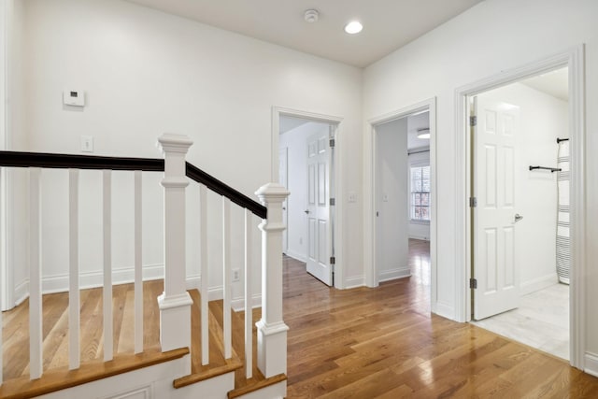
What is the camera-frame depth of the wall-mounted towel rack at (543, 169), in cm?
358.2
